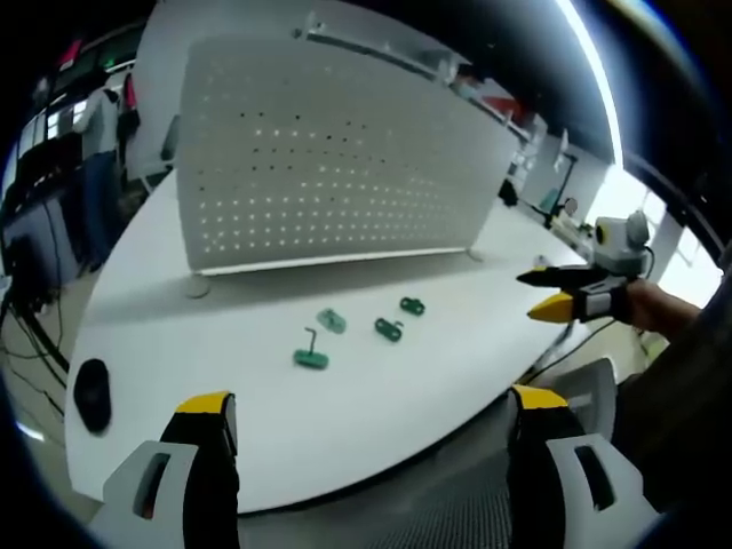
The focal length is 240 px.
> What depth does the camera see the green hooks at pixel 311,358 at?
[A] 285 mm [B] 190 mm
[A]
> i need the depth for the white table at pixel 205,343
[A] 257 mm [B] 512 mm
[A]
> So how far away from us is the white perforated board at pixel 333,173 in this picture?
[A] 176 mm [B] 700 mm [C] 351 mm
[C]
